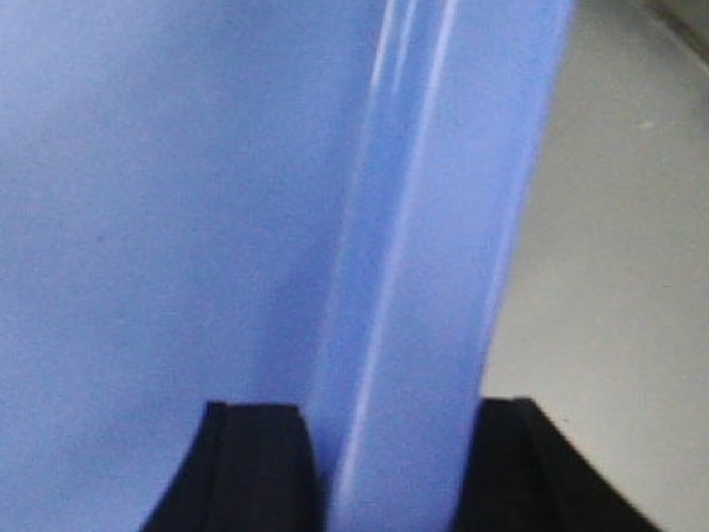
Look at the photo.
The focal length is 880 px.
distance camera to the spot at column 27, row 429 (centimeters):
16.2
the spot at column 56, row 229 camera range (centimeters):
16.1
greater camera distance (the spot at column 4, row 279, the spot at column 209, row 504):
spot at column 4, row 279
